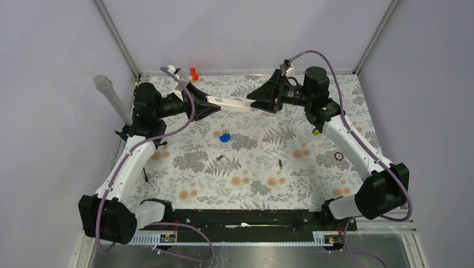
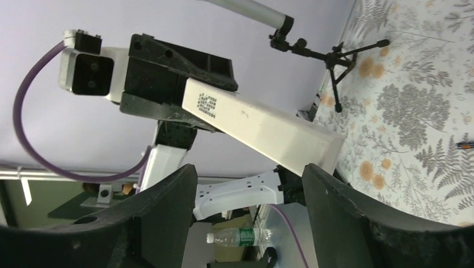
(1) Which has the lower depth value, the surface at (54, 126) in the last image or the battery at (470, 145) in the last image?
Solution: the battery at (470, 145) in the last image
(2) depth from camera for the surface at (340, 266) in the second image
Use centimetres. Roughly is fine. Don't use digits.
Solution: nine centimetres
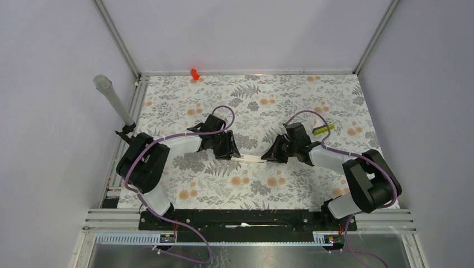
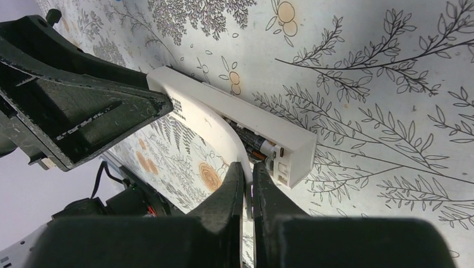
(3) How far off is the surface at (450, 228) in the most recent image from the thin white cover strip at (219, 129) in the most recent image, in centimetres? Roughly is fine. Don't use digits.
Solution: thirteen centimetres
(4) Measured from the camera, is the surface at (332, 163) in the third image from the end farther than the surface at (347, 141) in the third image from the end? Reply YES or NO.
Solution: NO
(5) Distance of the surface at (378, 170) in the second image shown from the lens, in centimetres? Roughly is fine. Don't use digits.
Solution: fifty-one centimetres
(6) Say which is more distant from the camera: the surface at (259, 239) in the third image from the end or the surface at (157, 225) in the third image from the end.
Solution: the surface at (259, 239) in the third image from the end
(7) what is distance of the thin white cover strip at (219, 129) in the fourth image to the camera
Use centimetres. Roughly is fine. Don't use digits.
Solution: seventeen centimetres
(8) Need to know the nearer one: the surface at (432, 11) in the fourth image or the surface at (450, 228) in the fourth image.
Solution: the surface at (432, 11) in the fourth image
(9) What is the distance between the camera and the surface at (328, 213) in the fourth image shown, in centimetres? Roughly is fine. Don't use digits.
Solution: seventeen centimetres
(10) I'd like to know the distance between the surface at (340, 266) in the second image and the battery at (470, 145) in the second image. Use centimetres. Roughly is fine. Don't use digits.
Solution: thirty-eight centimetres
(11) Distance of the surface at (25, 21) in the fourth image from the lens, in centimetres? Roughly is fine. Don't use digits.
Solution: twenty-two centimetres
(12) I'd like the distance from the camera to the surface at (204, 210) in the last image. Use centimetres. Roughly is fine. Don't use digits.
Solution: eight centimetres
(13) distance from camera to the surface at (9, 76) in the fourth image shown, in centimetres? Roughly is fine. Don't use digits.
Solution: seventeen centimetres
